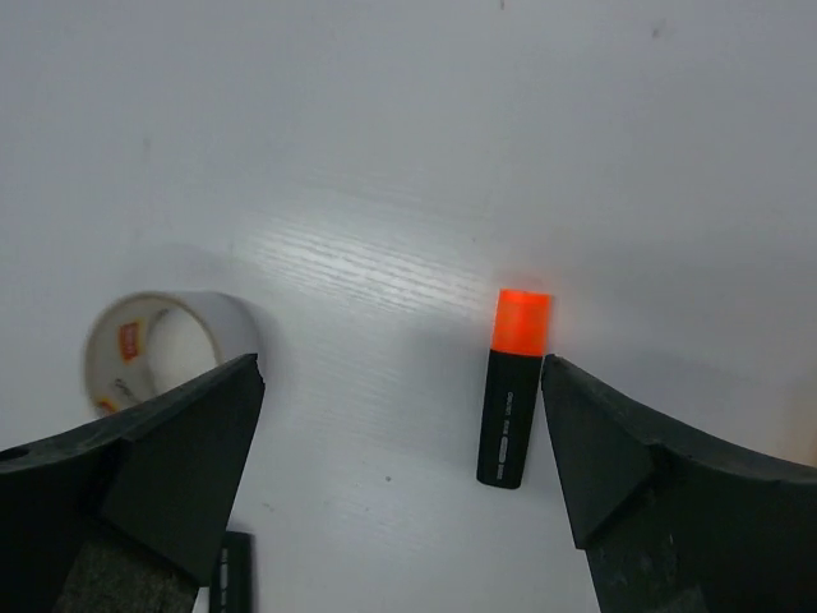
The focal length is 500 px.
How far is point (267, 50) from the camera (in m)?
0.29
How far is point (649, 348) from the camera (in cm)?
26.0
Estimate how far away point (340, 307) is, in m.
0.29
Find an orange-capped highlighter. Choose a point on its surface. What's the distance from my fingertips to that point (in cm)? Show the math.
Where the fingertips would meet: at (399, 367), depth ≈ 14.9 cm
Orange-capped highlighter: at (524, 312), depth ≈ 25.4 cm
Forward = object depth − fingertip depth = 25.4 − 14.9 = 10.5 cm
Right of the fingertips ≈ 5.9 cm
Down from the fingertips ≈ -1.4 cm
Straight-line distance = √(forward² + right² + down²) = √(10.5² + 5.9² + (-1.4)²) = 12.1 cm
